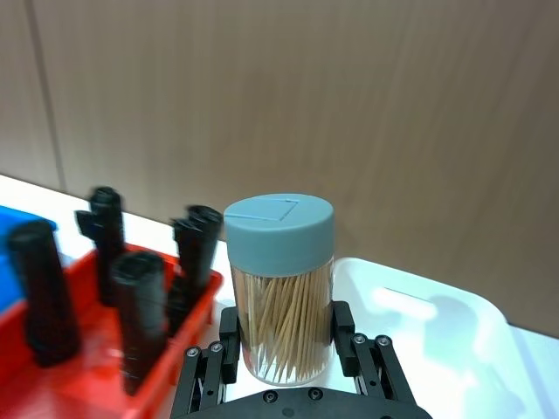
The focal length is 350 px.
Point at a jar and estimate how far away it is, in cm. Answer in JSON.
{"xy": [280, 233], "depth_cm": 11.8}
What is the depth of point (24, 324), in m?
0.34
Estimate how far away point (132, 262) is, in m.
0.30
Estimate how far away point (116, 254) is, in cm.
41.5
